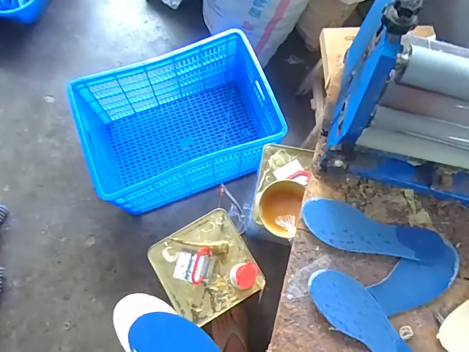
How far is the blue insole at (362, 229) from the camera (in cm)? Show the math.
Edge pixels: (301, 211), (441, 255)
True span: about 24.6 cm
Span in pixels = sqrt((441 - 301)^2 + (255 - 211)^2) = 147 px
Focal length: about 350 px
Depth = focal length * true span / span in pixels = 350 * 24.6 / 147 = 58.6 cm
